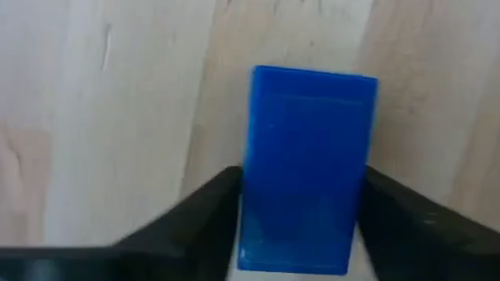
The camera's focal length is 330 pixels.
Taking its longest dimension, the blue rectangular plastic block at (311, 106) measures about 2 inches.
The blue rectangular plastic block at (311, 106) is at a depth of 4 inches.
